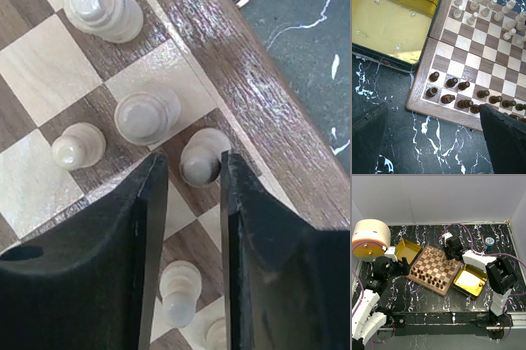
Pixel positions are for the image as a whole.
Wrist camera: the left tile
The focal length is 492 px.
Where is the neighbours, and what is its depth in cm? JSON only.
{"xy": [146, 114], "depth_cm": 13.2}
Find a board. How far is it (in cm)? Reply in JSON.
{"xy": [234, 55], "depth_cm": 18.0}
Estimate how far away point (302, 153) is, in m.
0.184
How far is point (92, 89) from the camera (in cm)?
17.9
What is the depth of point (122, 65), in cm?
17.9
